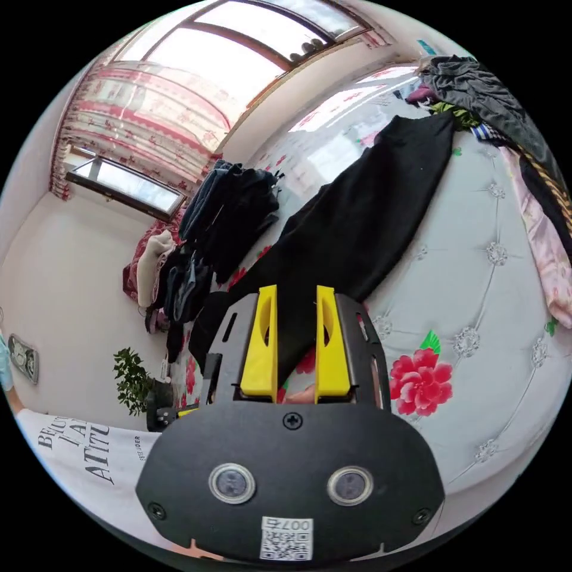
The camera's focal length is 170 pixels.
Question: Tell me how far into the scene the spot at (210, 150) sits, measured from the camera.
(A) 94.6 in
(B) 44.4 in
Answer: (B) 44.4 in

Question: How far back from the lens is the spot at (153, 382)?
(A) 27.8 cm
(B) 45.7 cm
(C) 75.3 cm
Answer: (C) 75.3 cm

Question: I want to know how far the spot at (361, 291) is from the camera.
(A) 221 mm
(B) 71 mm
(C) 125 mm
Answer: (A) 221 mm

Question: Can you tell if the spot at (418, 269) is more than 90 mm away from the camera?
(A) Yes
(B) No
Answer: (A) Yes

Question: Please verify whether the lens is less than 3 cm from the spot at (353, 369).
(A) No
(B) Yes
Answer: (A) No

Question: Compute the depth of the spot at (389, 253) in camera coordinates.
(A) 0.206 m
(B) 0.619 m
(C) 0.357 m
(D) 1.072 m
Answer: (A) 0.206 m

